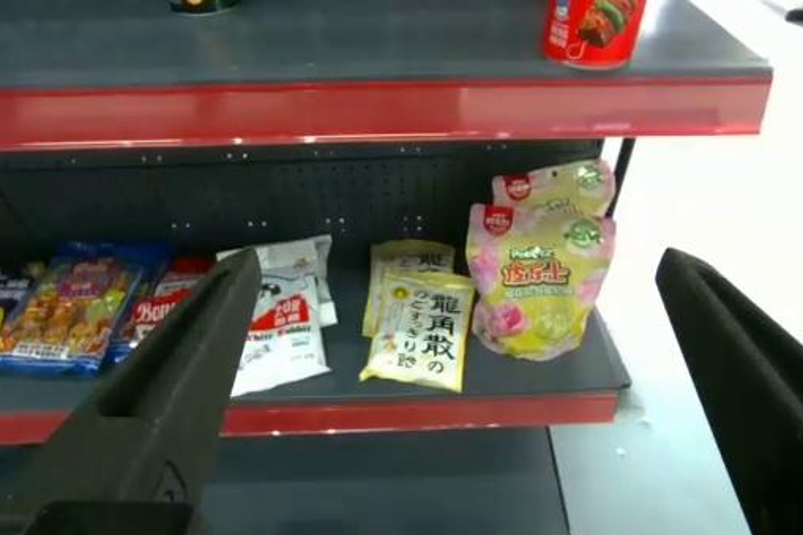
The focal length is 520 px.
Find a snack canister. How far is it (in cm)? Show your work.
Position in the image: (592, 32)
Opposite edges: (545, 34), (636, 34)
Span in pixels = 636 - 545 = 91 px
True span ~ 6.0 cm
Depth = focal length * true span / span in pixels = 520 * 6.0 / 91 = 34.3 cm
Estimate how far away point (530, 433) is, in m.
1.08
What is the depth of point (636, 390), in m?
1.28
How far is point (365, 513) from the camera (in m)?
0.98
